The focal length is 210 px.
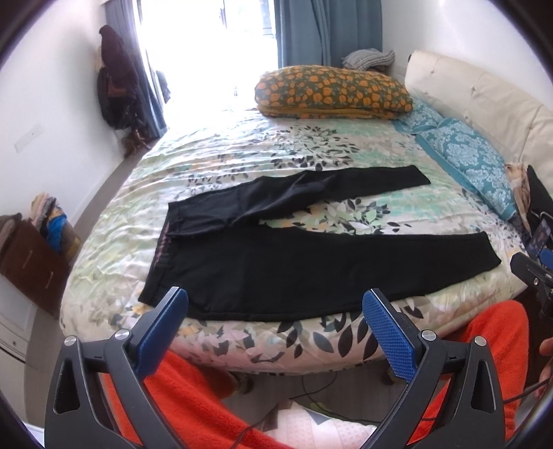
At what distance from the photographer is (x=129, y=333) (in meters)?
0.07

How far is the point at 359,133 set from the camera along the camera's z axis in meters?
0.94

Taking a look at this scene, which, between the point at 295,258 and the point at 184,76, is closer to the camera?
the point at 295,258

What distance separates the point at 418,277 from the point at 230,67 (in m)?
2.87

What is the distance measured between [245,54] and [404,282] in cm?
277.7

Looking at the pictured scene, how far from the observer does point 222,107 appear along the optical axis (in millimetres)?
1388

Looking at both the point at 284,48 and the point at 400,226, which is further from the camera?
the point at 284,48

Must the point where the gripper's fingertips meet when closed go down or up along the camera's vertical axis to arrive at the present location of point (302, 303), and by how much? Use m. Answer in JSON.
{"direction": "down", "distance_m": 0.104}

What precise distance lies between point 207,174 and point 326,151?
0.48 metres

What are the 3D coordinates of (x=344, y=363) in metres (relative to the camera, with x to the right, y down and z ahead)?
(0.134, 0.255, 0.328)

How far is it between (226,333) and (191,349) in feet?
0.25

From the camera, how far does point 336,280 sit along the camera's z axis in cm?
40.7

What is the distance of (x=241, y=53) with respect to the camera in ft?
6.31

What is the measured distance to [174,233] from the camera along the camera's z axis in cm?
51.4

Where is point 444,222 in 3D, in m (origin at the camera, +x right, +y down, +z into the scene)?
(0.516, -0.020, 0.491)

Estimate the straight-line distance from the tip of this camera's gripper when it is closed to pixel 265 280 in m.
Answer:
0.29

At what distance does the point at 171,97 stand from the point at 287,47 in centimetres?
197.0

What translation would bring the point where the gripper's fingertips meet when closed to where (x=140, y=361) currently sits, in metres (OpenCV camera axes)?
(-0.050, 0.015, -0.074)

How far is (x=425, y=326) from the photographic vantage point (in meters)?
0.32

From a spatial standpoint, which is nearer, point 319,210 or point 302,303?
point 302,303

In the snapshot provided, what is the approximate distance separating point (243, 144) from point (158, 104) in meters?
2.33

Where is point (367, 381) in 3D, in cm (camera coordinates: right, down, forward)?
(35.1, 57.2, 58.8)

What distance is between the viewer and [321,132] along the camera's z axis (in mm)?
966

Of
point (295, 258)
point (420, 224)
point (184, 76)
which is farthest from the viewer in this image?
point (184, 76)

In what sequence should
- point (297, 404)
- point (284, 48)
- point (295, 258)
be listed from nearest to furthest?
point (297, 404) < point (295, 258) < point (284, 48)

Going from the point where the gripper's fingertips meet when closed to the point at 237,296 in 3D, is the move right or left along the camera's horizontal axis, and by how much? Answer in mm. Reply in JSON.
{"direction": "left", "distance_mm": 69}

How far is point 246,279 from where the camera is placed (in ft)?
1.36
